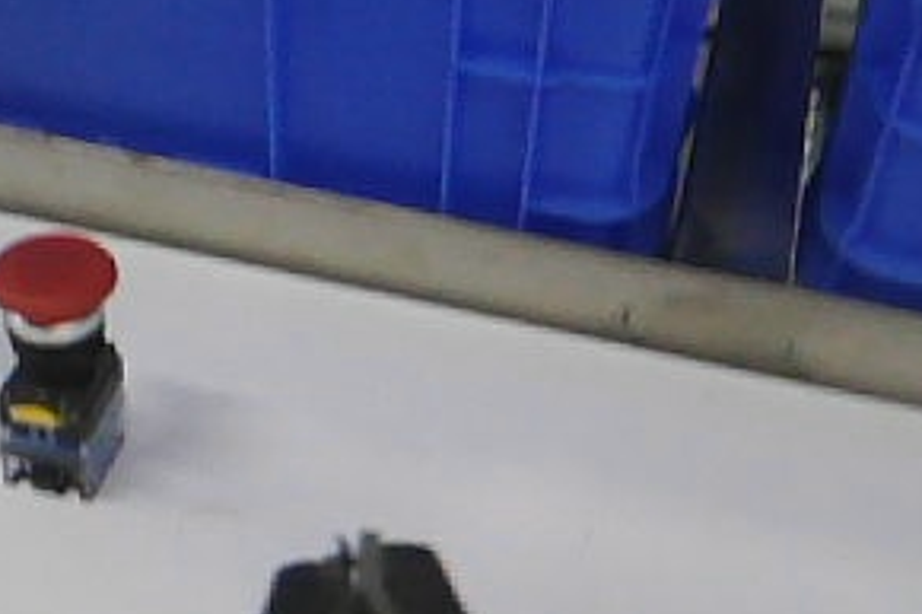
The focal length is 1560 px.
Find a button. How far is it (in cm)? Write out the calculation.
Pixel: (52, 361)
Endpoints: (47, 232), (68, 492)
Apparent span = sqrt((68 - 47)**2 + (492 - 232)**2) = 261 px
True span ~ 8.4 cm
Depth = focal length * true span / apparent span = 1560 * 8.4 / 261 = 50.2 cm
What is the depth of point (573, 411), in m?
0.53
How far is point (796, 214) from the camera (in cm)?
56.0
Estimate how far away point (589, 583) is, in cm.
47.2
